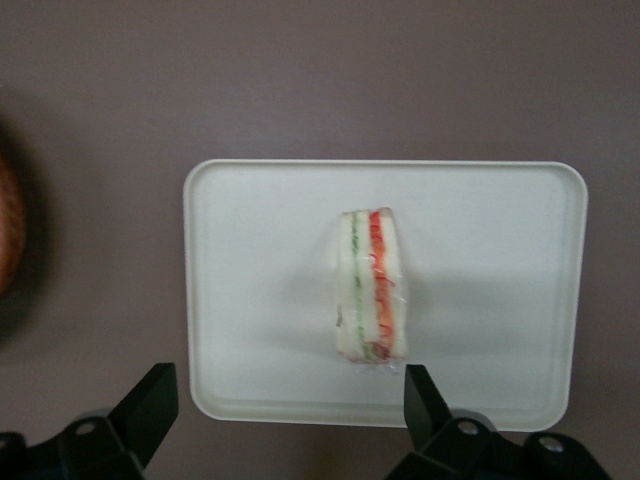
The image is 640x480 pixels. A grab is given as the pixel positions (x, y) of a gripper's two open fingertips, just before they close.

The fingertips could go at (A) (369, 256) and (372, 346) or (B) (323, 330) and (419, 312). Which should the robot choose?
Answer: B

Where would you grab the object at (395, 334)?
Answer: [[325, 305], [417, 299]]

